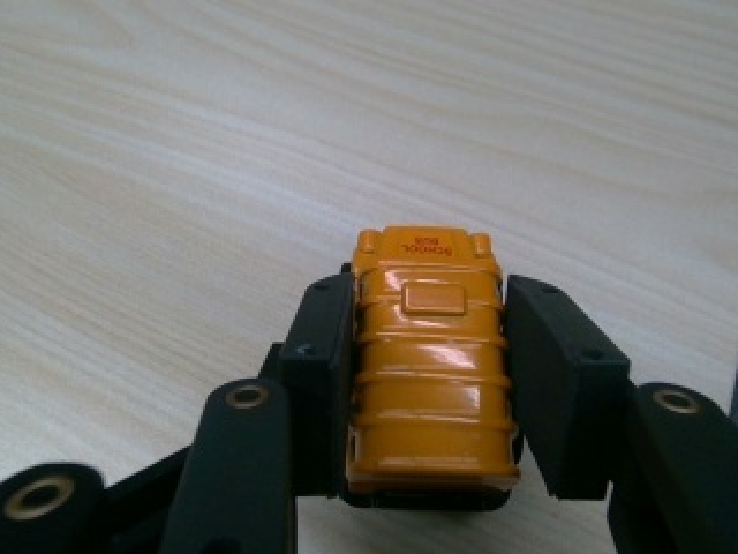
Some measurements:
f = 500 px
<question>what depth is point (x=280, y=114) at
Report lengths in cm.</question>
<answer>16.4</answer>
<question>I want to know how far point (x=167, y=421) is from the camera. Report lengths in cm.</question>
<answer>12.4</answer>
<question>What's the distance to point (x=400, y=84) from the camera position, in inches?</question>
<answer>6.6</answer>
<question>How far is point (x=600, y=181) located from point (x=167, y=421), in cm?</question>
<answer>14.0</answer>
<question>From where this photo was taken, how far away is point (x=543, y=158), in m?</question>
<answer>0.156</answer>
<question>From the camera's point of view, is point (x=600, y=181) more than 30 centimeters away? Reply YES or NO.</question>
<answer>NO.</answer>
